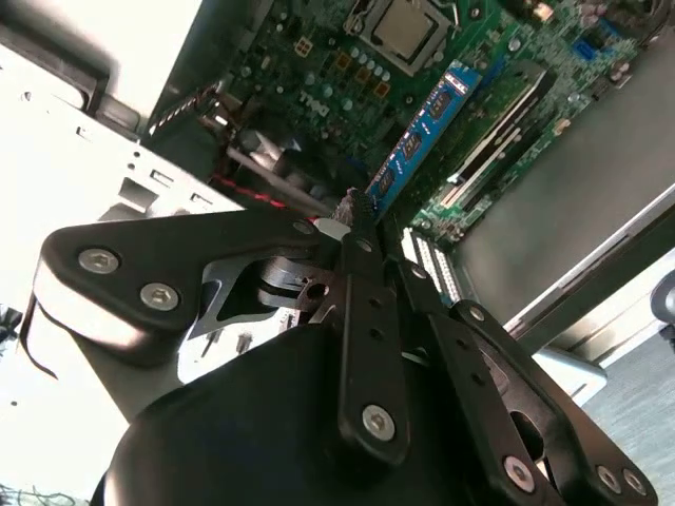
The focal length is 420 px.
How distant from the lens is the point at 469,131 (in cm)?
29.7

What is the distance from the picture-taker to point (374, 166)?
364 mm

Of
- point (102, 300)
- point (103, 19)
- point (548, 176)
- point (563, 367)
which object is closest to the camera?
point (102, 300)

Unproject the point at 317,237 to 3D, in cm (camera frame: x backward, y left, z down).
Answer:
(-12.2, 0.5, -0.4)

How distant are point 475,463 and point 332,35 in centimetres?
31.2

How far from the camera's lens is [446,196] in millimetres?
360

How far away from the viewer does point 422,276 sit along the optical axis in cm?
13.0

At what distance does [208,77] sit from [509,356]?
267 mm

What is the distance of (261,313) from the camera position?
0.113 m

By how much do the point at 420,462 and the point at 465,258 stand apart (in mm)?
327

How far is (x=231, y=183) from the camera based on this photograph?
219mm

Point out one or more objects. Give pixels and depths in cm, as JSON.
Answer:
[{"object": "motherboard", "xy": [317, 62], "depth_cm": 32.1}]

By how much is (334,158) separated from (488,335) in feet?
0.706

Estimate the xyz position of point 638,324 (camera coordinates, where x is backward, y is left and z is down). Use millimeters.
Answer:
(-461, -338, 83)

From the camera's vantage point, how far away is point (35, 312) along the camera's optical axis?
7.6cm

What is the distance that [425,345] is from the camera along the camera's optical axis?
0.099 m

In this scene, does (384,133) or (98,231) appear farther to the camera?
(384,133)

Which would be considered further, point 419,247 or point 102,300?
point 419,247
